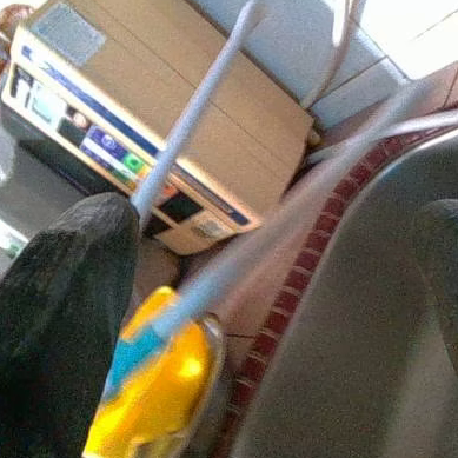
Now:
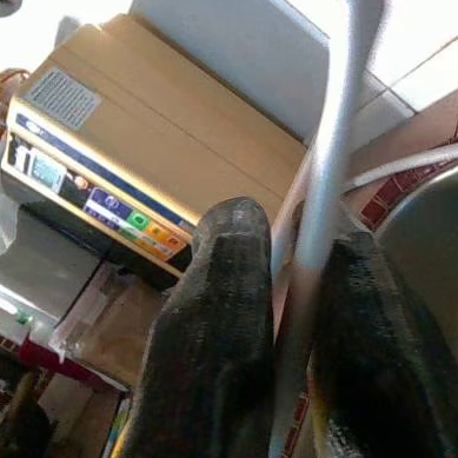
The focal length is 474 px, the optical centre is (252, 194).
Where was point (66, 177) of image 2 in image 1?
[66, 113]
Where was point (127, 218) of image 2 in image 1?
[122, 160]
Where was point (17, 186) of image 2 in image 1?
[15, 120]
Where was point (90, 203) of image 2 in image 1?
[87, 141]
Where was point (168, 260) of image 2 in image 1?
[160, 205]
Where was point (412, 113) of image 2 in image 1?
[408, 82]
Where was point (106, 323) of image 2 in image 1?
hidden
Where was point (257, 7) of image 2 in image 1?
out of view
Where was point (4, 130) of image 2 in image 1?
[6, 63]
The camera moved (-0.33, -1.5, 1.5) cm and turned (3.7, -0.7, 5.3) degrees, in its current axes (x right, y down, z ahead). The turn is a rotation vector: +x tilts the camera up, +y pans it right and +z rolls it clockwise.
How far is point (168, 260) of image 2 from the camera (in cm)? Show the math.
Match in image 1: (160, 205)
Lens distortion: small
With the camera's turn undone = (160, 205) rotated by (-3.7, 0.7, -5.3) degrees = (168, 244)
Shift in y = 244 - 260 = -16 px
Pixels from centre = 244 - 194 = 50 px
Depth = (focal length · move down - pixels from centre · move ahead) / shift = (474 · (-1.5) - 50 · 1.5) / (-16) = (-711 - 75) / (-16) = -786 / (-16) = 49.1 cm
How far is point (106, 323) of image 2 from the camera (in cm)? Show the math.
Match in image 1: hidden, so can't triangulate
Depth by eye ≈ 53.8 cm
